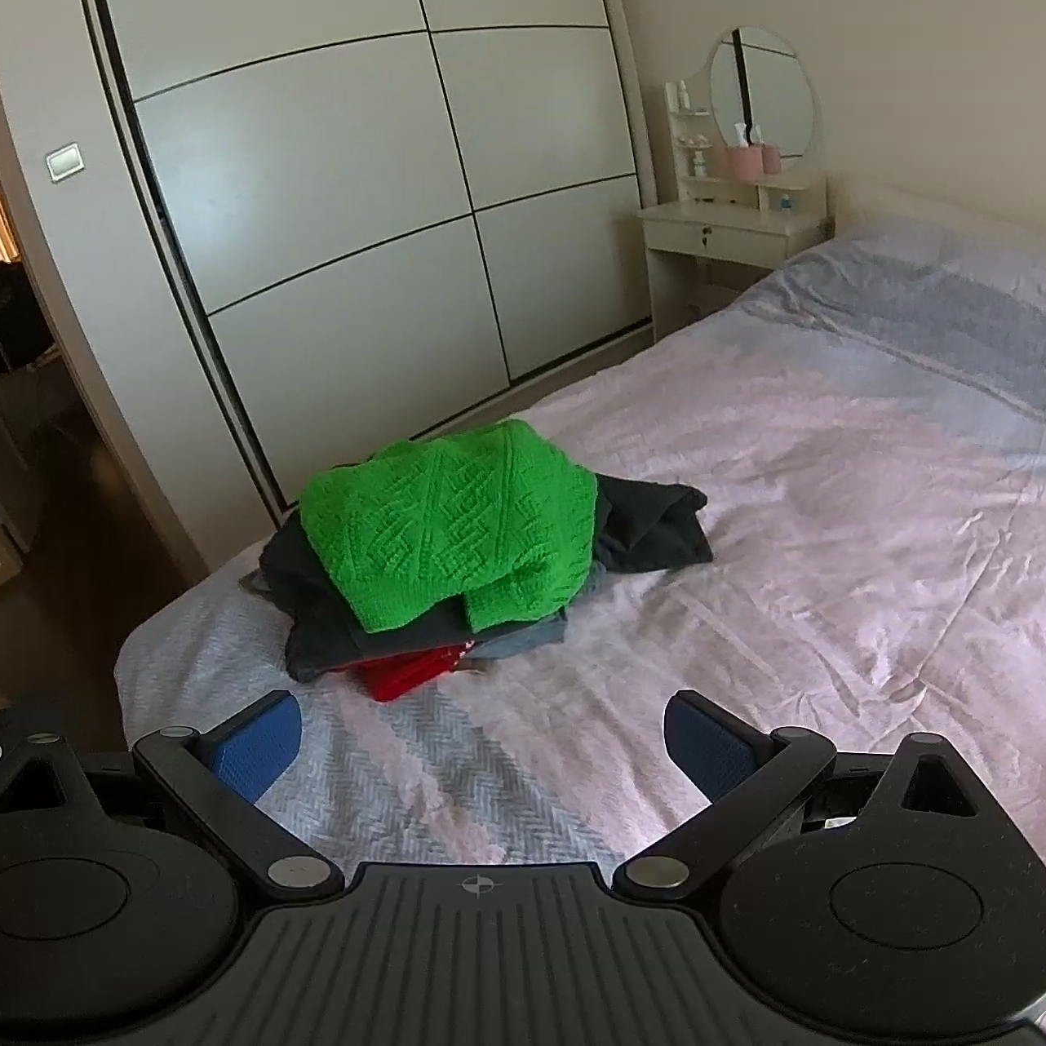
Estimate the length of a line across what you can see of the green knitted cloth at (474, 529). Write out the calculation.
Actual size: about 28.0 cm
Edges: (321, 561), (595, 505)
Size in pixels = sqrt((595 - 321)^2 + (561 - 505)^2) = 280 px
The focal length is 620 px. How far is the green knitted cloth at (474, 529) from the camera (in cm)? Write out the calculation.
Depth = focal length * actual size / size in pixels = 620 * 28.0 / 280 = 62.0 cm
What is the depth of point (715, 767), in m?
0.11
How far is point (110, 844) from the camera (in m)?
0.06
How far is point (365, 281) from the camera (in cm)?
165.7
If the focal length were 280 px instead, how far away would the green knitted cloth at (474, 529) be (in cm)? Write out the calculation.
Depth = focal length * actual size / size in pixels = 280 * 28.0 / 280 = 28.0 cm
